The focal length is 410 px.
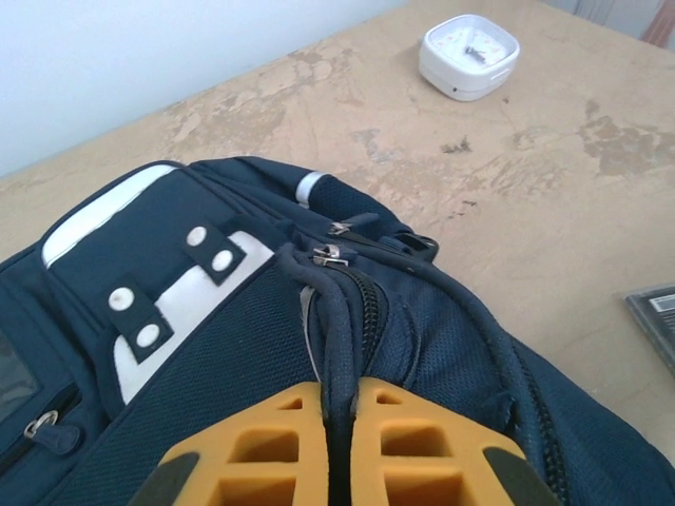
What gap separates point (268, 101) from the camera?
478mm

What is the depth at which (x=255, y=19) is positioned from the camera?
505 mm

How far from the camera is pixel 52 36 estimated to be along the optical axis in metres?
0.40

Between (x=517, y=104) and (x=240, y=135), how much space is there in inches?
11.97

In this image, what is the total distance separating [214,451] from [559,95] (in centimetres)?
52.2

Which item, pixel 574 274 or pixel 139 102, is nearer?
pixel 574 274

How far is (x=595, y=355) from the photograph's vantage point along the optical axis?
28.2 centimetres

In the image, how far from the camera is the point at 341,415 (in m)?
0.07

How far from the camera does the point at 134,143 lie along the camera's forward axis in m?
0.45

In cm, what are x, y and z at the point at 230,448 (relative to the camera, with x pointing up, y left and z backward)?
(-3.0, 1.6, -6.4)

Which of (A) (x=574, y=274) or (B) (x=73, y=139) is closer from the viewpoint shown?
(A) (x=574, y=274)

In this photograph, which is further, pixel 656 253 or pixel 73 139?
pixel 73 139

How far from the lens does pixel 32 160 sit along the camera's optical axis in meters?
0.45

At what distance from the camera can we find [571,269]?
0.32 m

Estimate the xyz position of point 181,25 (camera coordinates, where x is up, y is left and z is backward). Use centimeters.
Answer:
(25.5, 17.0, -45.9)

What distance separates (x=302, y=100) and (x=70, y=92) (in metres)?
0.25

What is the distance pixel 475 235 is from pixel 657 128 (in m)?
0.25
